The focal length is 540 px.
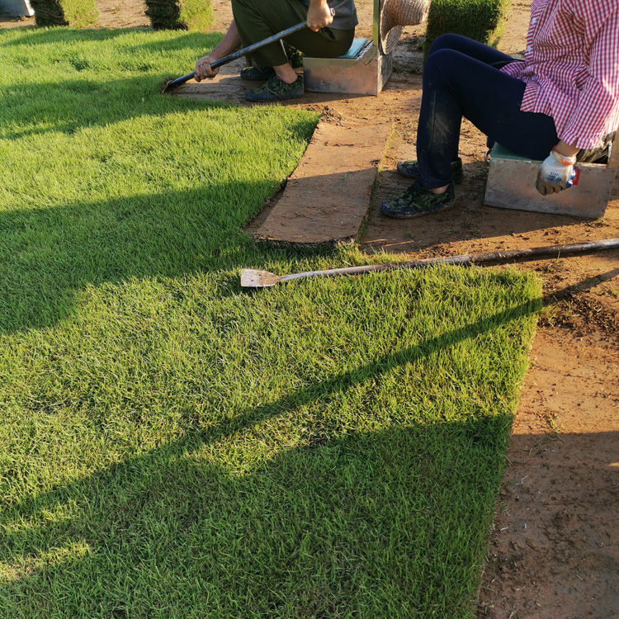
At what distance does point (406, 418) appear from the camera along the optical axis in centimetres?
215

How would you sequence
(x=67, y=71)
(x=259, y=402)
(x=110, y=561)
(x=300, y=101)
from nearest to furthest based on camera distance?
(x=110, y=561) < (x=259, y=402) < (x=300, y=101) < (x=67, y=71)

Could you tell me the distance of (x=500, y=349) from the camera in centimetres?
240

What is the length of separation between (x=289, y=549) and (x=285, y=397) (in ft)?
2.14

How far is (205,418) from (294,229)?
1392 mm

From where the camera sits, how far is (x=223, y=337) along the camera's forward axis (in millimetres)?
2605

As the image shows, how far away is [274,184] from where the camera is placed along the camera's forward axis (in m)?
3.81

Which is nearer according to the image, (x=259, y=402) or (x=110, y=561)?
(x=110, y=561)

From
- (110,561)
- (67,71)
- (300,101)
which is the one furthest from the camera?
(67,71)

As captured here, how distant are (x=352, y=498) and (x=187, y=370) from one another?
0.97 meters

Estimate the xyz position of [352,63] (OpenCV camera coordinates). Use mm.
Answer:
(404, -2288, 5035)

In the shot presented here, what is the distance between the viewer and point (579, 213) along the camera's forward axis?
3.24m

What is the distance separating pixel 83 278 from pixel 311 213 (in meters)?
1.40

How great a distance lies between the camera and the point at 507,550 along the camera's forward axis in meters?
1.75

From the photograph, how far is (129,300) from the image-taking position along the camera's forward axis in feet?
9.37

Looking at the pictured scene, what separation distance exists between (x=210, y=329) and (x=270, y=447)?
774 millimetres

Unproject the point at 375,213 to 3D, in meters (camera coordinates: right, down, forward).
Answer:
(0.43, -0.63, 3.53)

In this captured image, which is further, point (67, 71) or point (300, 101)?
point (67, 71)

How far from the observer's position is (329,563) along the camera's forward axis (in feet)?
5.71

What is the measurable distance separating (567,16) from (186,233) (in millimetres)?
2280

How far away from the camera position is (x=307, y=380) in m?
2.35

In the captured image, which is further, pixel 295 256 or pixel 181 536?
pixel 295 256

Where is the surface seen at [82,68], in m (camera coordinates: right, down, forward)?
(-2.63, -2.79, 6.26)
